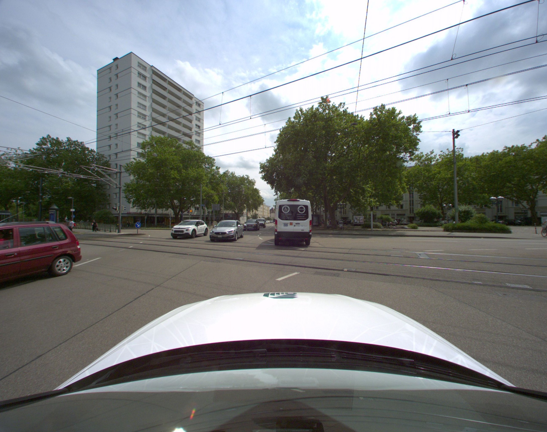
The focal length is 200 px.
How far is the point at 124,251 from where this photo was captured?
998 cm

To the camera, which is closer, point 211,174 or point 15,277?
point 15,277

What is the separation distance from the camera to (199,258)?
769cm

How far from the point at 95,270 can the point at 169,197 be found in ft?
136

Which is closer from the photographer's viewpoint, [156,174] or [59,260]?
[59,260]

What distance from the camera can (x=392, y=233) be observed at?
2147 centimetres

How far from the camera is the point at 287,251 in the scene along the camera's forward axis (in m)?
9.36

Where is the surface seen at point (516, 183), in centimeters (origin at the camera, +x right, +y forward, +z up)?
(5091, 4360, 651)

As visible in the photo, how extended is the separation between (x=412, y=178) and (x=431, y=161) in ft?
21.4

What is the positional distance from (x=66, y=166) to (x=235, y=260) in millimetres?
62212

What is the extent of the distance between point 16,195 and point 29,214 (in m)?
37.1

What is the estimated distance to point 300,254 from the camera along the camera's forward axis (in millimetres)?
8573

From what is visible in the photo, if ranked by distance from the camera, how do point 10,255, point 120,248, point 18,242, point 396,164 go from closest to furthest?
point 10,255 → point 18,242 → point 120,248 → point 396,164

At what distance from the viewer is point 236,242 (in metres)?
13.0

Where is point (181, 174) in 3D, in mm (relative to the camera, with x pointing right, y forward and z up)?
(-19961, 42641, 8299)

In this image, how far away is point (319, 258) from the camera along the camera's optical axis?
753cm

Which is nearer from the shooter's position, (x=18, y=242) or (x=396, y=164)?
(x=18, y=242)

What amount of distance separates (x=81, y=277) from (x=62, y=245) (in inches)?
42.3

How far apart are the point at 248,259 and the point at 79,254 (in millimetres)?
5158

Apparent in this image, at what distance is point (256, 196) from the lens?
67.8 metres

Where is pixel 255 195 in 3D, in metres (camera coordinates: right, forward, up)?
(-7.30, 68.57, 6.57)

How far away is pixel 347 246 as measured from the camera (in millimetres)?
10782

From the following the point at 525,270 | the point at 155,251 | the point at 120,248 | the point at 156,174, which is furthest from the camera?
the point at 156,174
